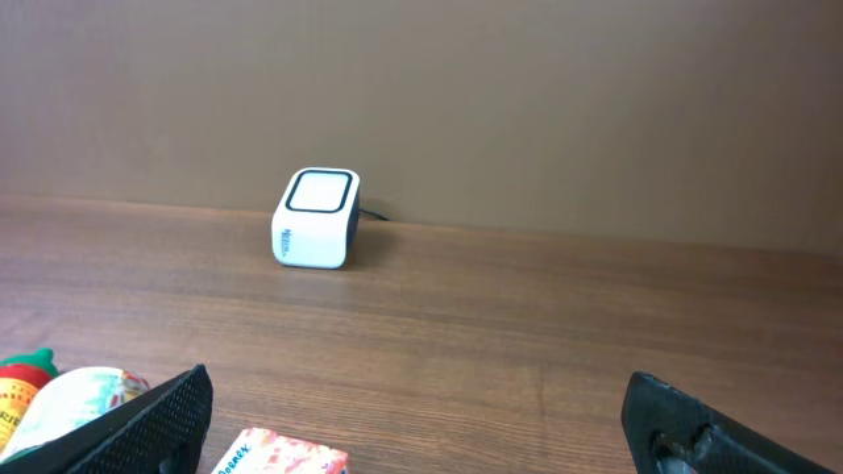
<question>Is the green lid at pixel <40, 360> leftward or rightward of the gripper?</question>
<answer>left</answer>
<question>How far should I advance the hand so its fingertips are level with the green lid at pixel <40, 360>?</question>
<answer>17 cm</answer>
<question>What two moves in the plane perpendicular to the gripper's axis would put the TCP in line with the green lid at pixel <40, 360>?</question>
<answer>28 cm left; 14 cm down</answer>
